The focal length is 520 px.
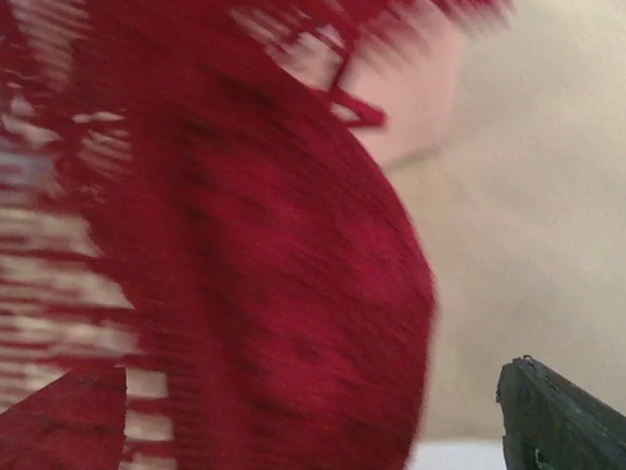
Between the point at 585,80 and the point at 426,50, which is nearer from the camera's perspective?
the point at 426,50

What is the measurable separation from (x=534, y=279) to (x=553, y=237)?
3.7cm

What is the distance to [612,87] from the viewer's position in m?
0.421

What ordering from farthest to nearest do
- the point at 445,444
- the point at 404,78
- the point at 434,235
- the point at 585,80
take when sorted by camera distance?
the point at 585,80, the point at 434,235, the point at 404,78, the point at 445,444

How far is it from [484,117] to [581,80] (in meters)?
0.093

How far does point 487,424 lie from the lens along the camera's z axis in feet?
0.944

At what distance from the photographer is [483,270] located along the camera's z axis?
0.342 metres

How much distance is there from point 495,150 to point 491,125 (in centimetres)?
2.8

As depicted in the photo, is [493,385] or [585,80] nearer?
[493,385]

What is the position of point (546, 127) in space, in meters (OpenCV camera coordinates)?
(0.186, -0.086, 0.407)

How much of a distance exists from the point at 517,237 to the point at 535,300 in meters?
0.049

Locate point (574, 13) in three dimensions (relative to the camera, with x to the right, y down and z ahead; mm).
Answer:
(252, -213, 485)

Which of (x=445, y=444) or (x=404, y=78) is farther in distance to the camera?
(x=404, y=78)

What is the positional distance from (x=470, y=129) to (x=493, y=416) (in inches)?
9.00

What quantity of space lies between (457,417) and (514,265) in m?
0.109

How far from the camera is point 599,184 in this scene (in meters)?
0.367

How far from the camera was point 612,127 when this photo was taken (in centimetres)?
39.6

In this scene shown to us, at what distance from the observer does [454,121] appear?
426 millimetres

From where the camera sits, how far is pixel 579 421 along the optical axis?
0.228 ft

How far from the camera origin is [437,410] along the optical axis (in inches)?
11.66

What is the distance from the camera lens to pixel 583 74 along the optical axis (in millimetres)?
435

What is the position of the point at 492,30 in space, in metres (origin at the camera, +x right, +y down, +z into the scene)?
(0.174, -0.197, 0.490)

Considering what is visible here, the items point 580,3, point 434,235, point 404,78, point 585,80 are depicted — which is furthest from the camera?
point 580,3
